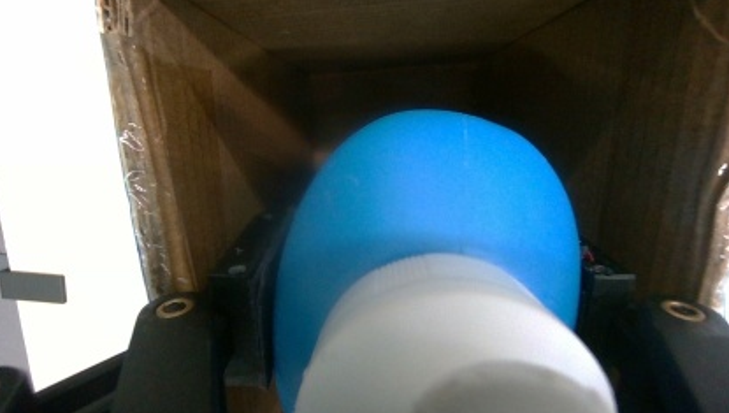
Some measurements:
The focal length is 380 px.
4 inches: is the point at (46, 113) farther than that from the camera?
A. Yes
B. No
A

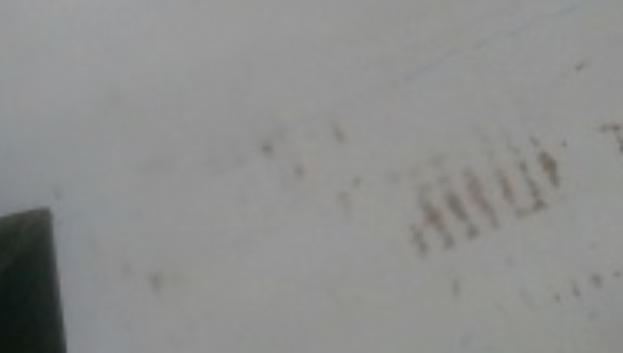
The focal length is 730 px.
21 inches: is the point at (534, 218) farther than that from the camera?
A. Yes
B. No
B

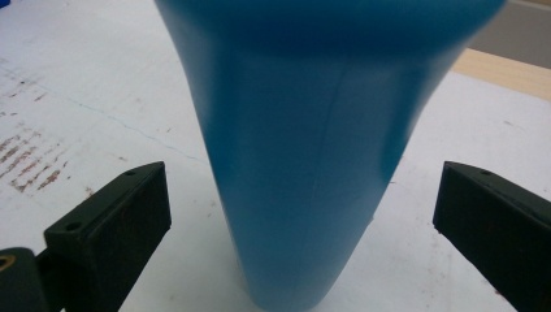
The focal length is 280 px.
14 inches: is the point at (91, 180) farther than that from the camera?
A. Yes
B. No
B

